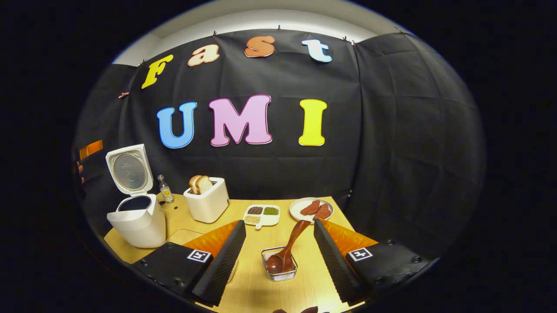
Measured from the camera, the surface at 328,73 is 70.0cm away.
Along the camera's viewing axis, the surface at 206,160 is 75.9cm out.
The image puts the surface at 354,148 at a depth of 85.8cm.
The estimated distance from the surface at 375,209 to the surface at 262,209 is 75.3cm.
The surface at 262,209 is at a depth of 61.2cm.
Of the surface at 375,209 and the surface at 361,170, the camera is closer to the surface at 375,209.
